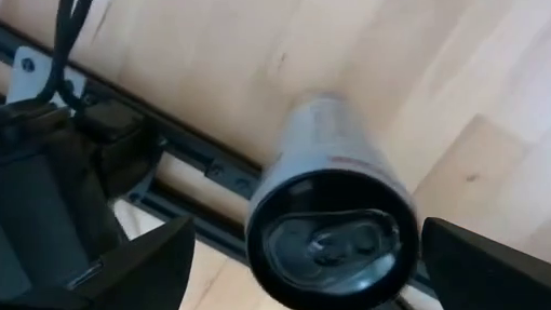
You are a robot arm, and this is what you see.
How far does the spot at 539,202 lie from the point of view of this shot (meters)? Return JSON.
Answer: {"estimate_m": 0.261}
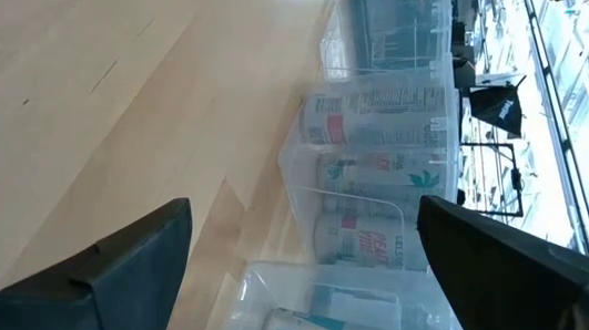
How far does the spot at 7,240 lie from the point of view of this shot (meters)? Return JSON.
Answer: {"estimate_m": 0.109}
